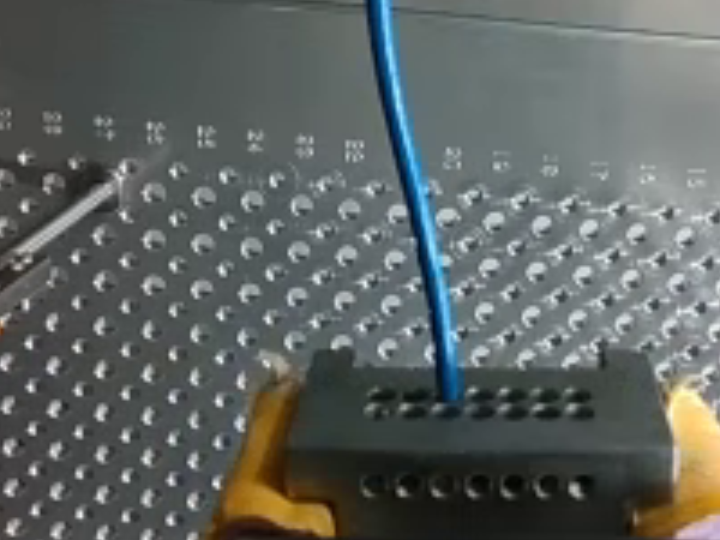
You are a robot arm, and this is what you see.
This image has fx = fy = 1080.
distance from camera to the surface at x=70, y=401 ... 48.5cm.
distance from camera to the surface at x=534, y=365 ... 46.4cm.
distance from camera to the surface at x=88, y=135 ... 44.8cm.
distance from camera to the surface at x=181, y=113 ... 44.2cm.
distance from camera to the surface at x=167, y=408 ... 48.2cm.
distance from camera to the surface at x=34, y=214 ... 46.0cm.
